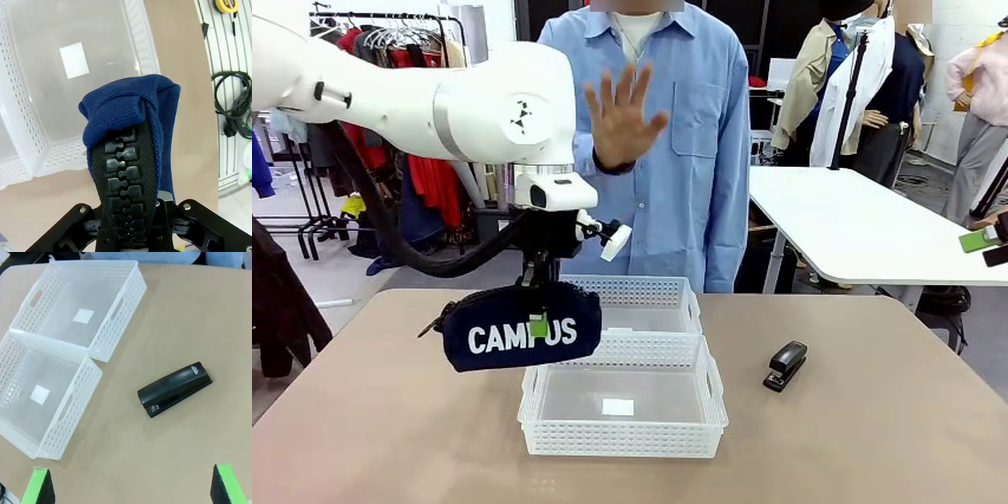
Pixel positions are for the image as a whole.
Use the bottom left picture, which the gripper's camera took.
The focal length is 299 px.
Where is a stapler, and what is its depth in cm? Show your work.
Position in the image: (175, 389)
Edges: (142, 405), (205, 369)
Apparent size = √((205 − 142)² + (405 − 369)²) = 73 px
Physical size ≈ 11.3 cm
Depth = focal length × physical size ÷ apparent size = 299 × 11.3 ÷ 73 = 46.3 cm
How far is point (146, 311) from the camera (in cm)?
59.6
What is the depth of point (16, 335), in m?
0.67
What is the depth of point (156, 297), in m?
0.60
